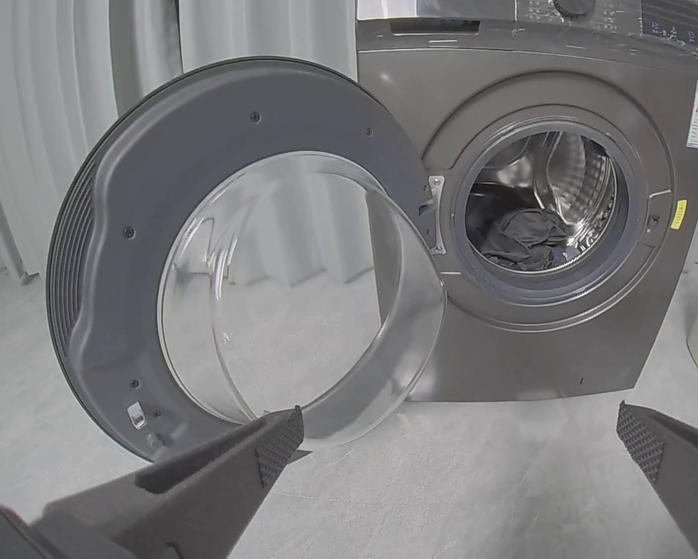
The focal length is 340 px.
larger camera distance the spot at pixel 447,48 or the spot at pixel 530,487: the spot at pixel 530,487
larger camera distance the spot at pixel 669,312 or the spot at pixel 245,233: the spot at pixel 669,312
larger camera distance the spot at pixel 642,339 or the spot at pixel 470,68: the spot at pixel 642,339
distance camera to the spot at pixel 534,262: 61.4 centimetres
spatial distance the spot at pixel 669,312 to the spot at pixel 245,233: 123.5 centimetres
